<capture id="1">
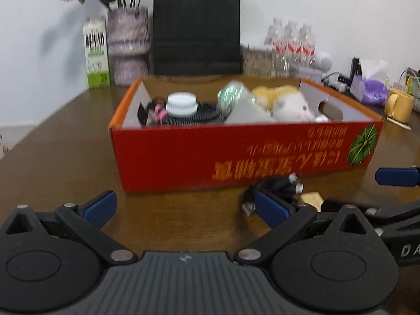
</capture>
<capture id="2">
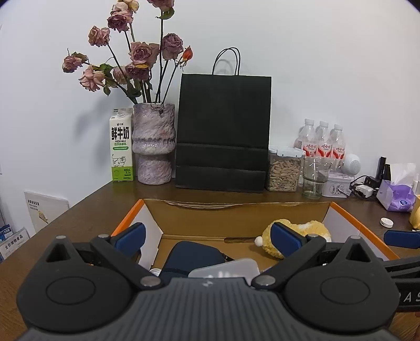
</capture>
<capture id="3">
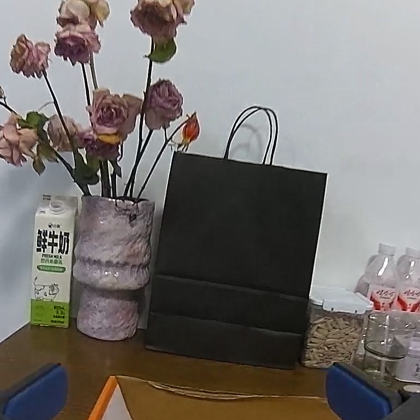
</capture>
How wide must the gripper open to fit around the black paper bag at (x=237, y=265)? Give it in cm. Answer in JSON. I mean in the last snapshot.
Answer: {"result_cm": 26.1}
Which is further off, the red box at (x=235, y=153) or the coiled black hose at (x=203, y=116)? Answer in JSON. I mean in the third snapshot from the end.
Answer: {"result": "coiled black hose"}
